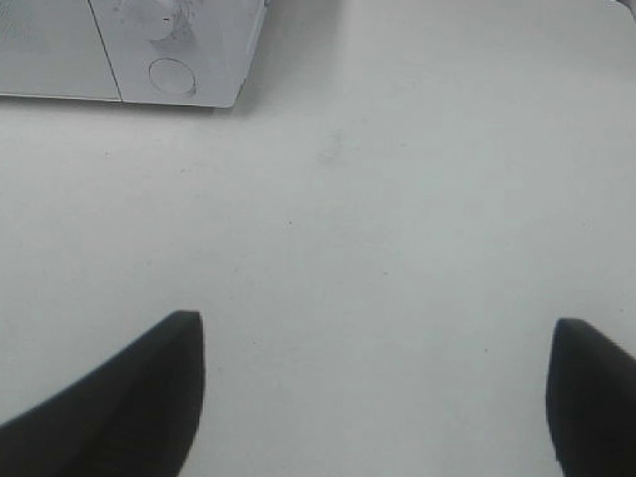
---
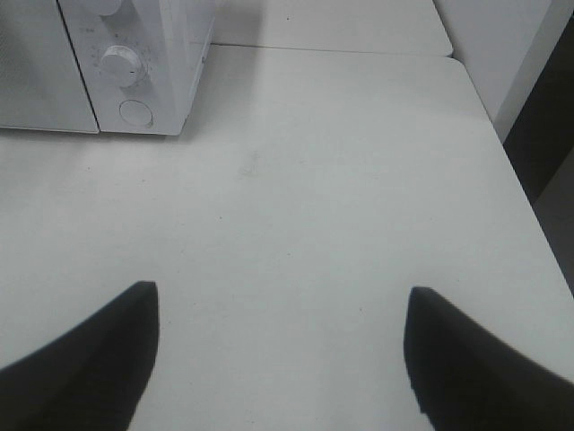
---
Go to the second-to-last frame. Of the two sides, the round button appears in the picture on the left.
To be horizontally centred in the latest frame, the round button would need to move right.
